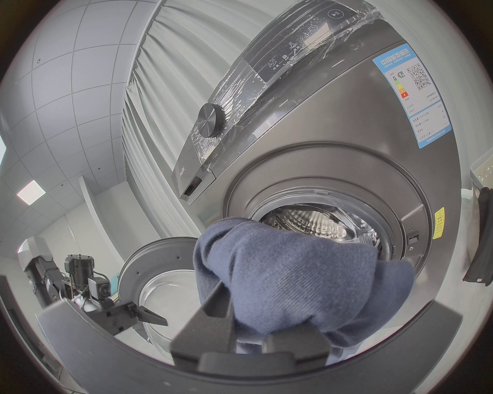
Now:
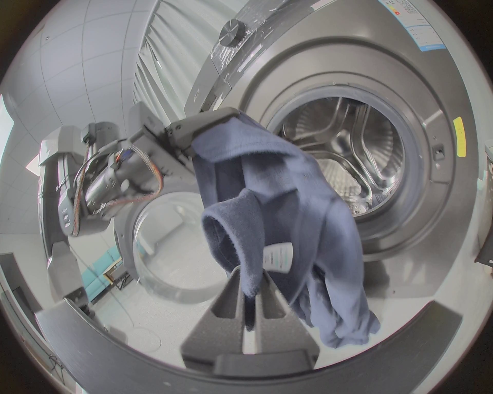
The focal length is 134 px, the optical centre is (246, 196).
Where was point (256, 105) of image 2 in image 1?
[240, 195]
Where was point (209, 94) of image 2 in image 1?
[193, 178]
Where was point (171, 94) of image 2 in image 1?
[158, 136]
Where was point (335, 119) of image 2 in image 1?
hidden
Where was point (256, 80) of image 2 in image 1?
[239, 176]
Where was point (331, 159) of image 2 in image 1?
[315, 210]
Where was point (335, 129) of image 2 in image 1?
hidden
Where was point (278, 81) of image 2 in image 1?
[260, 180]
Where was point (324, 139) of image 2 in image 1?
hidden
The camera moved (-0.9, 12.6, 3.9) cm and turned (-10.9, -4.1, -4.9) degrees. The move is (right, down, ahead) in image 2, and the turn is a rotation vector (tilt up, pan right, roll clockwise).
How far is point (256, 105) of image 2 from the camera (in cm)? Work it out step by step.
Same point in image 1: (240, 195)
Lens distortion: too large to triangulate
Depth ~ 23.1 cm
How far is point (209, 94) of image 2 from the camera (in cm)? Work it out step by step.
Same point in image 1: (193, 178)
Lens distortion: too large to triangulate
Depth ~ 25.6 cm
